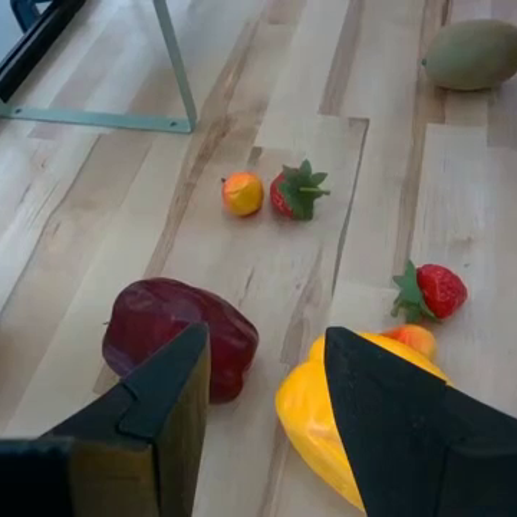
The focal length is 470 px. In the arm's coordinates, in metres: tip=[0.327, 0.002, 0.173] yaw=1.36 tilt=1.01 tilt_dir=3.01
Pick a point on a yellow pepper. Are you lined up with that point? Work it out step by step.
Yellow pepper: at (309, 408)
Going straight down, the gripper lands at: (283, 493)
Error right in the picture ≈ 0.015 m
Error up in the picture ≈ 0.023 m
Picture right, in the arm's axes = (cos(yaw), sin(yaw)) = (cos(1.36), sin(1.36)) = (0.209, 0.978)
Picture up, in the arm's axes = (-sin(yaw), cos(yaw)) = (-0.978, 0.209)
Move = error right * picture right + error up * picture up = 0.015 * (0.209, 0.978) + 0.023 * (-0.978, 0.209) = (-0.019, 0.019) m
Goal = tip + move = (0.327, 0.002) + (-0.019, 0.019) = (0.308, 0.021) m
Length of the move = sqrt((-0.019)^2 + 0.019^2) = 0.027 m
Lined up (within 0.02 m)? 0.027 >= 0.02, so no
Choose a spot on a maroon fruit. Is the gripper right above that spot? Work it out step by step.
Maroon fruit: at (152, 313)
Going straight down, the gripper lands at: (283, 493)
Error right in the picture ≈ -0.060 m
Error up in the picture ≈ 0.074 m
Picture right, in the arm's axes = (cos(yaw), sin(yaw)) = (cos(1.36), sin(1.36)) = (0.209, 0.978)
Picture up, in the arm's axes = (-sin(yaw), cos(yaw)) = (-0.978, 0.209)
Move = error right * picture right + error up * picture up = -0.060 * (0.209, 0.978) + 0.074 * (-0.978, 0.209) = (-0.085, -0.043) m
Goal = tip + move = (0.327, 0.002) + (-0.085, -0.043) = (0.242, -0.041) m
Length of the move = sqrt((-0.085)^2 + (-0.043)^2) = 0.095 m
Lined up (within 0.02 m)? 0.095 >= 0.02, so no
